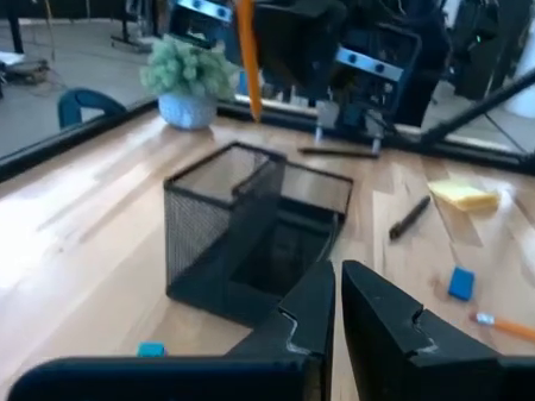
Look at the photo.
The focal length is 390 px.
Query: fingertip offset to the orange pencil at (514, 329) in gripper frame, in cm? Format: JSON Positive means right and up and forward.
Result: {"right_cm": 17.1, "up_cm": -15.7, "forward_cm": 18.8}
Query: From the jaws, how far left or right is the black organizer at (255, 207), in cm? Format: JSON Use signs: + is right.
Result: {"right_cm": -5.4}
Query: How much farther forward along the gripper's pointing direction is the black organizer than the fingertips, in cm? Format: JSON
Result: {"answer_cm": 19.0}
